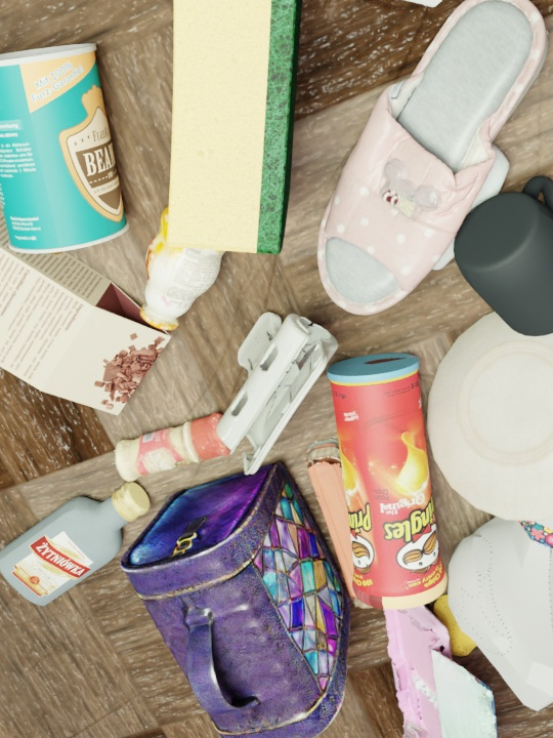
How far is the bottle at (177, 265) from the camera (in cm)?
80.1
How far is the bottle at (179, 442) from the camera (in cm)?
88.4
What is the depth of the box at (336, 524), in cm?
91.1
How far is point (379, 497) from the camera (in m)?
0.797
